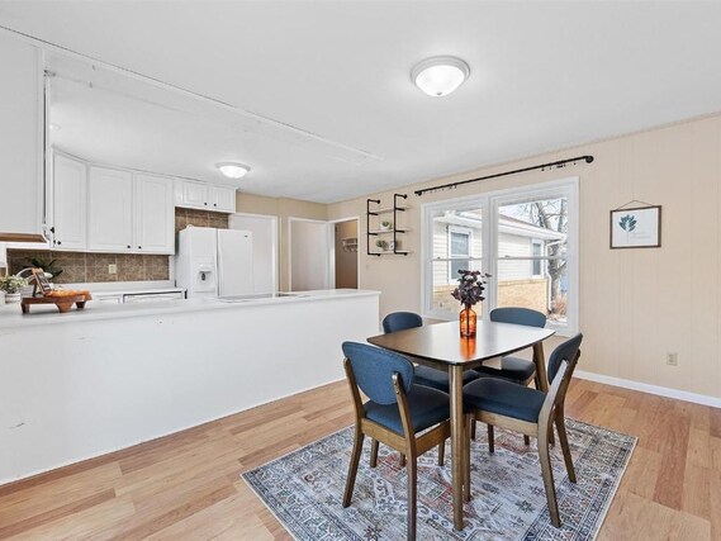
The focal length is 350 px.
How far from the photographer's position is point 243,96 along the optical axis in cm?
260

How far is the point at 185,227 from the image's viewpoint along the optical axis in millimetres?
5150

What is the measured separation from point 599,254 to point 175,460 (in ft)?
12.9

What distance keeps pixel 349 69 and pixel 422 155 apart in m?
1.82

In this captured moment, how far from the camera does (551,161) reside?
3690 mm

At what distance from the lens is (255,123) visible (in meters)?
3.05

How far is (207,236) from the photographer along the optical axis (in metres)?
4.82

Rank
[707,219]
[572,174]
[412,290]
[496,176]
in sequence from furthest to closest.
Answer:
[412,290]
[496,176]
[572,174]
[707,219]

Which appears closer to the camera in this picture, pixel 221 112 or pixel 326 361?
pixel 221 112

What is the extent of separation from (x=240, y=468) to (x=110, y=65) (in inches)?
101

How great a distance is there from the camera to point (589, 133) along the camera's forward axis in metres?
3.15

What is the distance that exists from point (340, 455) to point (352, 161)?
3098mm

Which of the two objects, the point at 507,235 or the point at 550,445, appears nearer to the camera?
the point at 550,445

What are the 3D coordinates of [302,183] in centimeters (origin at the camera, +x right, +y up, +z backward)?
(-84, 128, -516)

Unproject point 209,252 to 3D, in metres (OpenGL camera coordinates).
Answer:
(-2.02, 0.24, -4.82)

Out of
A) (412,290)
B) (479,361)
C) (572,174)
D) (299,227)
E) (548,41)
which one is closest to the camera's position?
(479,361)

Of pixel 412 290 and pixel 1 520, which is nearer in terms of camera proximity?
pixel 1 520

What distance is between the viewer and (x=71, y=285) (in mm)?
4334

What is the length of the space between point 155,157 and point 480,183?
3833 mm

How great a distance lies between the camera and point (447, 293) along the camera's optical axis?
491 centimetres

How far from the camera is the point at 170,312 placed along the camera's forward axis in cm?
254

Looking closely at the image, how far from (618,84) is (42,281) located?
4008mm

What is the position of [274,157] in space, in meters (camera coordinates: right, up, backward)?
(-0.96, 1.27, -3.97)
